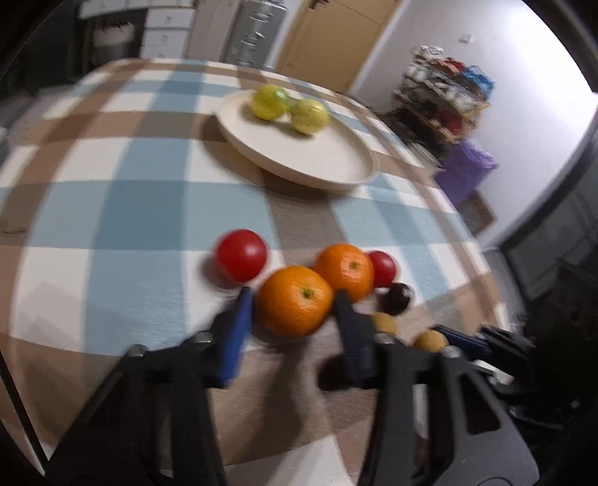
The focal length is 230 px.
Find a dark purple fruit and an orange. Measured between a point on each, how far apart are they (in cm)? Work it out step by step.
Dark purple fruit: at (397, 299), depth ≈ 15.6 cm
Orange: at (295, 297), depth ≈ 10.9 cm
Offset across the image ≈ 8.0 cm
Depth offset = 15.6 − 10.9 = 4.7 cm
Distance = √(offset across the image² + depth offset²) = √(8.0² + 4.7²) = 9.3 cm
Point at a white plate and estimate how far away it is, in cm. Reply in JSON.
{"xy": [329, 159], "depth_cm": 26.9}
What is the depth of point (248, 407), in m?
0.10
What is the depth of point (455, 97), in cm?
105.5
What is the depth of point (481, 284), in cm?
26.6
